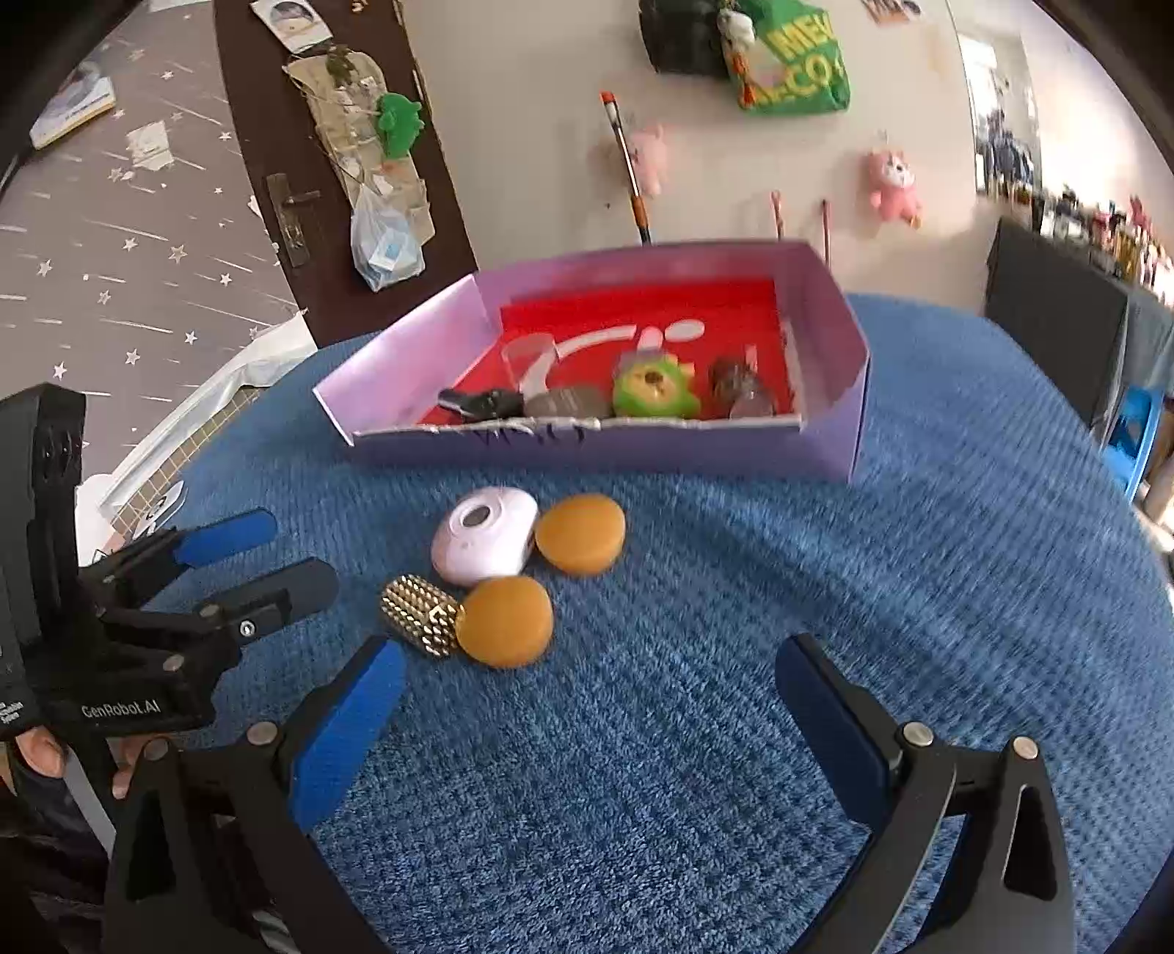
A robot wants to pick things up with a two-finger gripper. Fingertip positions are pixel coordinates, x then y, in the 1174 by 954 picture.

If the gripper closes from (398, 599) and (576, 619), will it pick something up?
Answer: Yes

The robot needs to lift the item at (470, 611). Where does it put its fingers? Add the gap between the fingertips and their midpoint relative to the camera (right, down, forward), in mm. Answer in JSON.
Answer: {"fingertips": [[384, 625], [572, 630]], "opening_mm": 87, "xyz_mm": [-48, 48, 172]}

